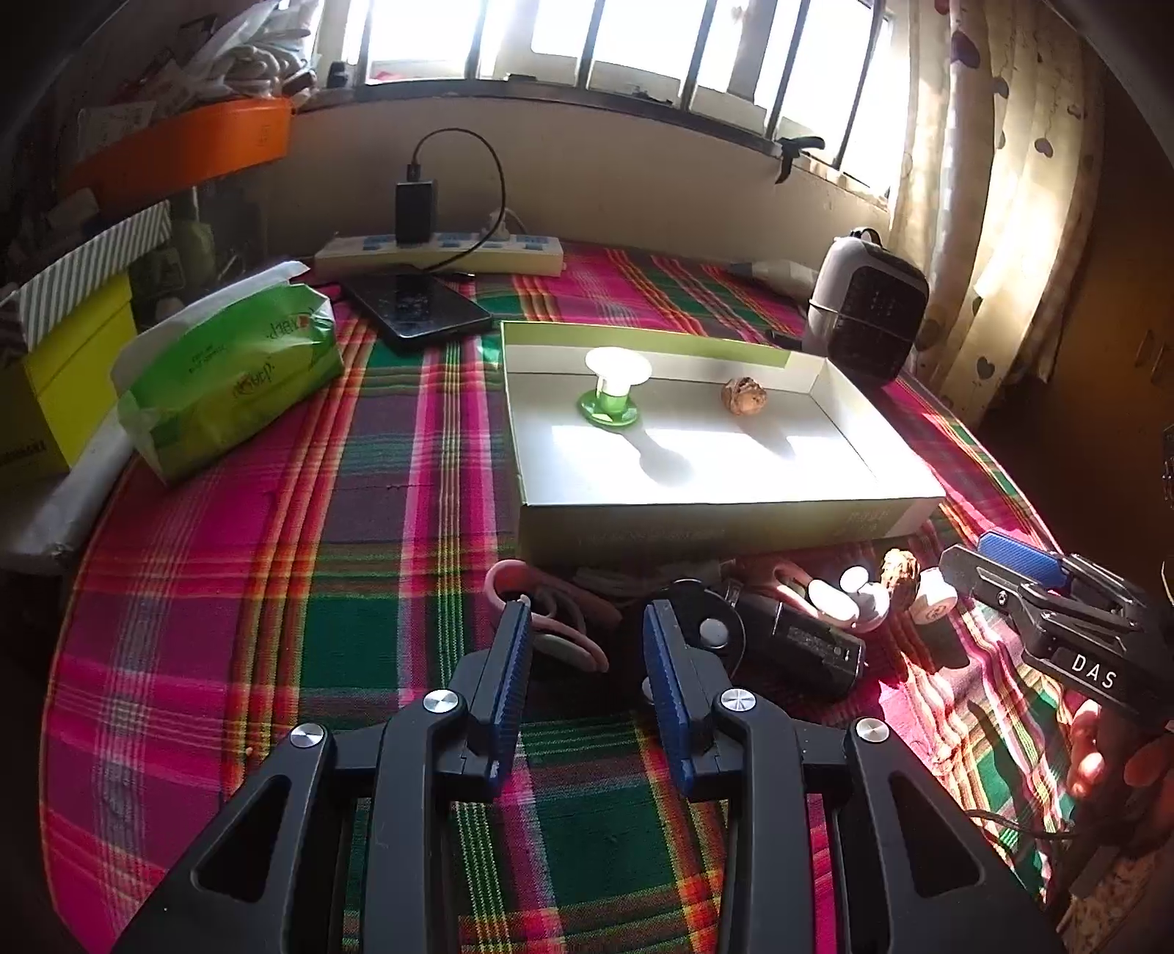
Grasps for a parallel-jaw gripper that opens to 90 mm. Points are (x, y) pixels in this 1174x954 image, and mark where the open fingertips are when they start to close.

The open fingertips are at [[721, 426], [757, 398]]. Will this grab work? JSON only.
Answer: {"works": true}

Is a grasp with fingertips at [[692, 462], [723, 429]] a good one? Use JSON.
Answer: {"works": false, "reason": "misses"}

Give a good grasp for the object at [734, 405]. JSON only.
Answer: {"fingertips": [[710, 389], [770, 426]]}

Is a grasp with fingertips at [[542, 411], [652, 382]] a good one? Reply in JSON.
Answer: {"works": true}

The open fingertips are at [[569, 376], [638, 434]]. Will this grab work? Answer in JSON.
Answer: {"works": true}

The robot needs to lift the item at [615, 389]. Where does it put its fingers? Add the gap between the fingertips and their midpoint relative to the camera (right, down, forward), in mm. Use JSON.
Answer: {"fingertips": [[561, 390], [657, 413]], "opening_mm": 56, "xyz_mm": [13, -55, 250]}

